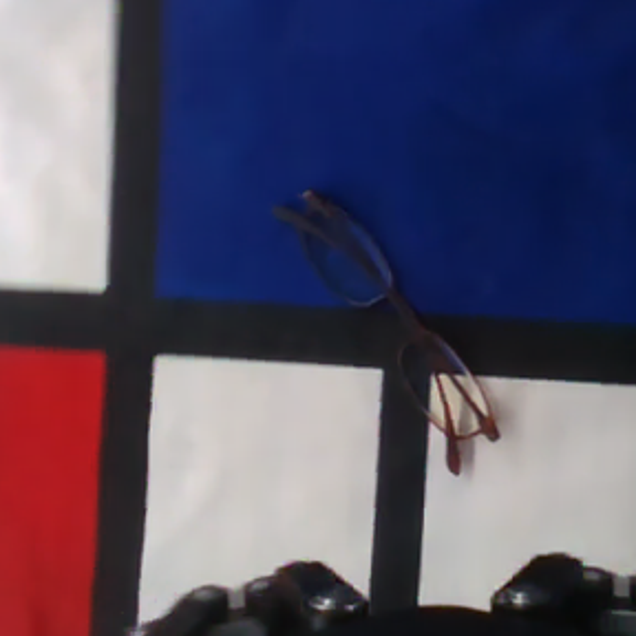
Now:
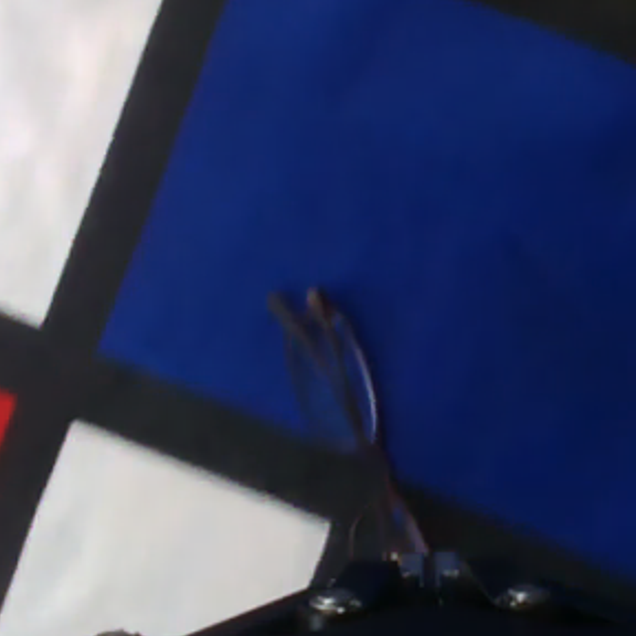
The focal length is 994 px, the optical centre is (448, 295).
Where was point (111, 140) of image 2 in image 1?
[109, 130]
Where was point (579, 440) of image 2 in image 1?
[547, 235]
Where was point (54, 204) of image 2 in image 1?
[82, 195]
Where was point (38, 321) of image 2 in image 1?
[101, 288]
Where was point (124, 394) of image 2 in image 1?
[187, 322]
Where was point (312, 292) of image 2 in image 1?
[307, 194]
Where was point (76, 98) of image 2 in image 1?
[71, 108]
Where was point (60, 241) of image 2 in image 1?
[97, 222]
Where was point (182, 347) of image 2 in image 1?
[219, 271]
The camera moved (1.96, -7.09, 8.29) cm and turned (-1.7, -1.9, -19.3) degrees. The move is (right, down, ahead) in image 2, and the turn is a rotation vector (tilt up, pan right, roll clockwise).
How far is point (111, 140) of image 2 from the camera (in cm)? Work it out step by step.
In image 1: (109, 130)
Lens distortion: small
Corrected for the turn = (109, 130) rotated by (1.7, 1.9, 19.3) degrees = (221, 5)
Disparity in y = 5 - 140 = -135 px
Pixels from centre = 5 - 295 = -290 px
Depth = (focal length * move down - pixels from centre * move ahead) / disparity = (994 * (-7.09) - (-290) * 8.29) / (-135) = (-7047.46 - (-2404.1)) / (-135) = -4643.36 / (-135) = 34.4 cm
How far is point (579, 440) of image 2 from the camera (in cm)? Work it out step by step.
In image 1: (547, 235)
Lens distortion: small
Corrected for the turn = (547, 235) rotated by (1.7, 1.9, 19.3) degrees = (599, 247)
Disparity in y = 247 - 440 = -193 px
Pixels from centre = 247 - 295 = -48 px
Depth = (focal length * move down - pixels from centre * move ahead) / disparity = (994 * (-7.09) - (-48) * 8.29) / (-193) = (-7047.46 - (-397.92)) / (-193) = -6649.54 / (-193) = 34.5 cm
